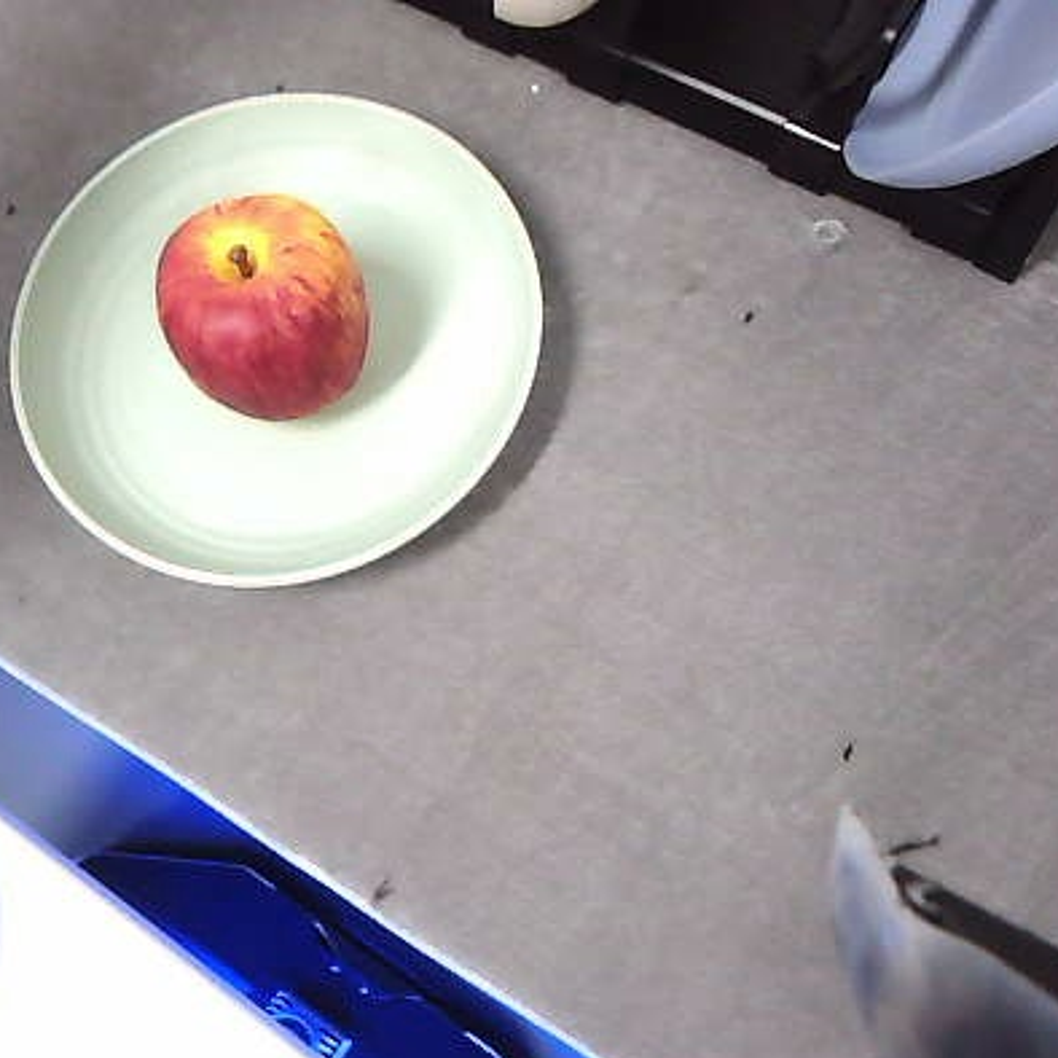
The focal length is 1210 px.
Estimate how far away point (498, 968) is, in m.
0.395
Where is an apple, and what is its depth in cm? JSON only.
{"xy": [259, 283], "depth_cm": 39.6}
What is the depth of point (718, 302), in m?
0.451
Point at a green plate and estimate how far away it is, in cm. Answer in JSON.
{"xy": [210, 495], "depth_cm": 44.8}
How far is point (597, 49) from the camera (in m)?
0.462
